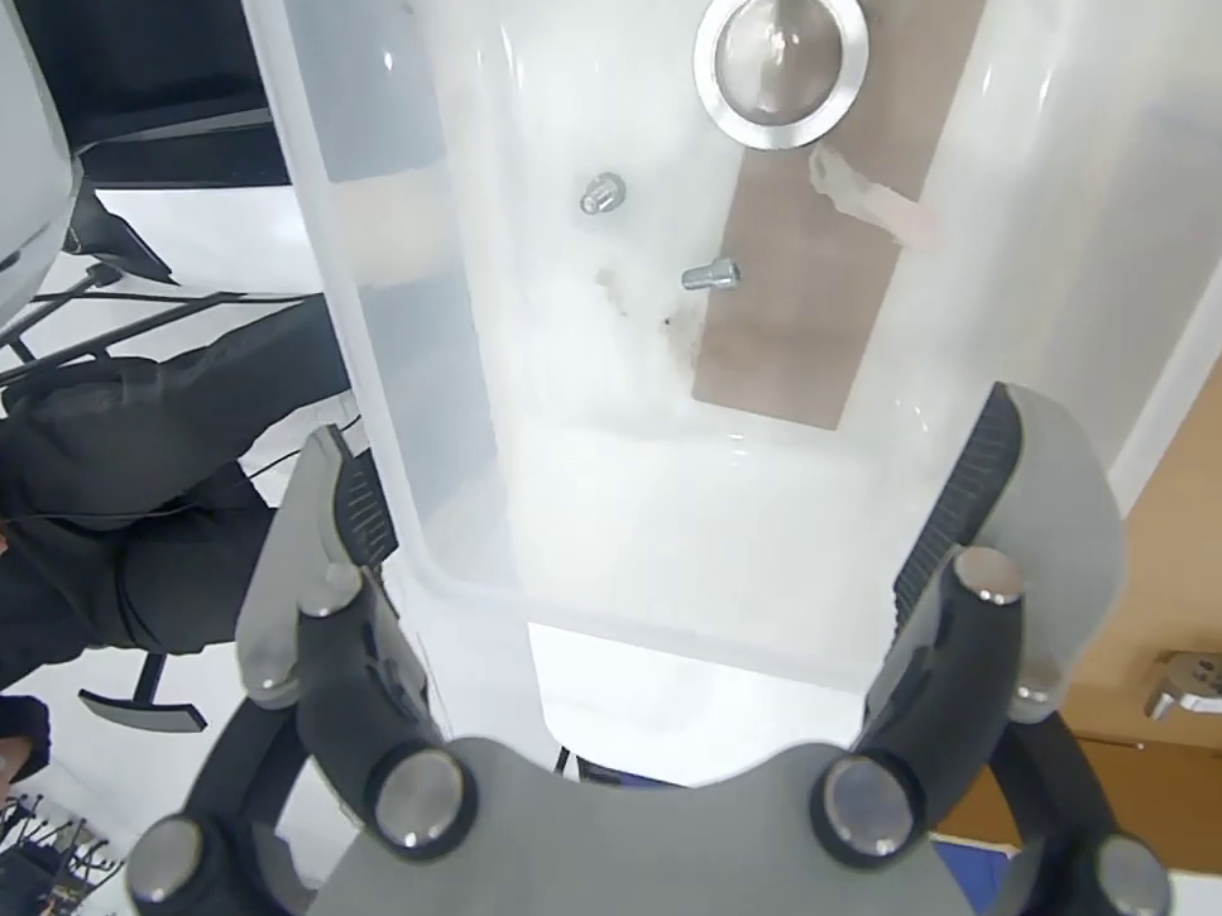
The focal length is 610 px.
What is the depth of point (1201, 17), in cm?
16.0
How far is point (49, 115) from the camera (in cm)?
23.1
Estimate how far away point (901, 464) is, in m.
0.259
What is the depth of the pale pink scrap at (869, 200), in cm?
20.9
